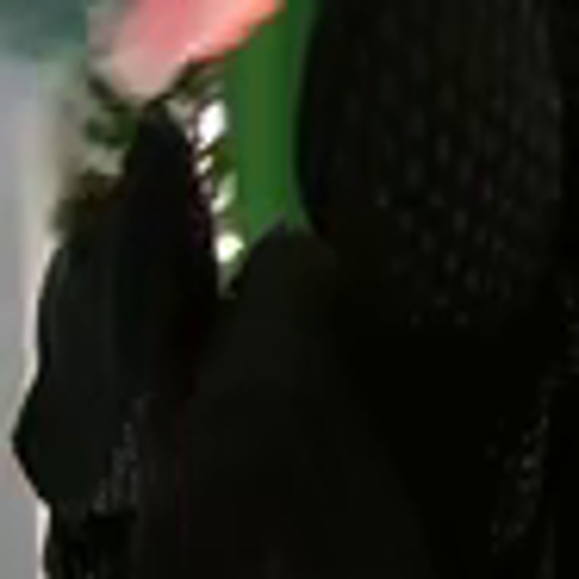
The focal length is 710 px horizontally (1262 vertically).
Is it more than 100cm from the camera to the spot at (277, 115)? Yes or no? Yes
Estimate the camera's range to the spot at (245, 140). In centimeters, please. Around 145.4cm
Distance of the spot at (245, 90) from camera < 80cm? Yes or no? No
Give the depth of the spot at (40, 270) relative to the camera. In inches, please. Around 118.1in
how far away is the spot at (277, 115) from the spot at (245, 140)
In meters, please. Around 0.073m
